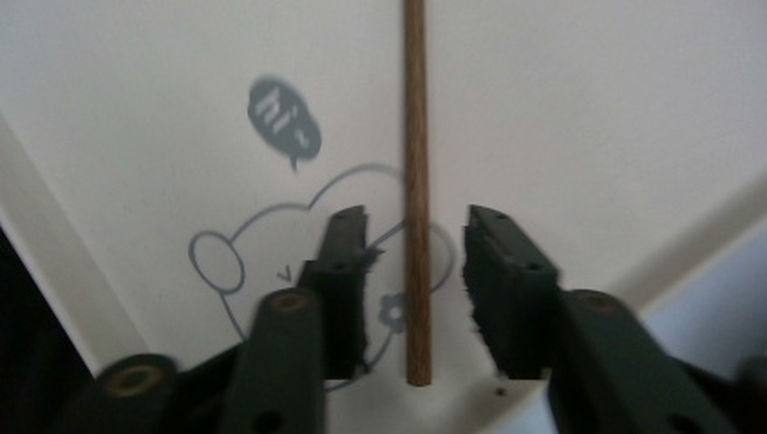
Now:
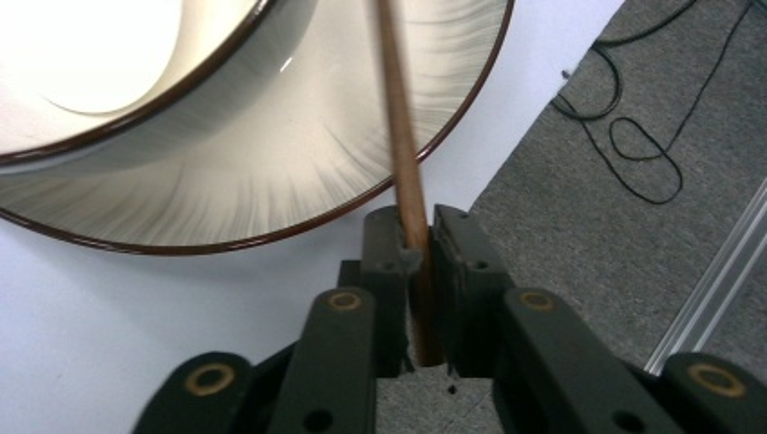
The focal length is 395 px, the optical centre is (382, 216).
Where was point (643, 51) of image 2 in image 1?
out of view
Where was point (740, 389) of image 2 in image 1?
on the gripper
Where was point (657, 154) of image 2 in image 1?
out of view
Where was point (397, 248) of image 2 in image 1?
on the gripper
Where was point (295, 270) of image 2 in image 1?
out of view
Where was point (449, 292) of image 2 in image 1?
on the gripper
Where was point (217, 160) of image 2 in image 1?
out of view
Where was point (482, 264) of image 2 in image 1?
on the gripper
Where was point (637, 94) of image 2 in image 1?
out of view
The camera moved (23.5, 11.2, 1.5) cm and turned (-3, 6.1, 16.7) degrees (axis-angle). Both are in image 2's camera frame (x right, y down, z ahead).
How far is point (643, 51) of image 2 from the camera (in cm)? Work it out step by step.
Same point in image 1: out of view, so can't triangulate
Depth by eye: about 88.3 cm
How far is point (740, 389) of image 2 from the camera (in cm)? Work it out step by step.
Same point in image 1: it moves with the camera, so can't triangulate
Depth by eye: about 5.3 cm
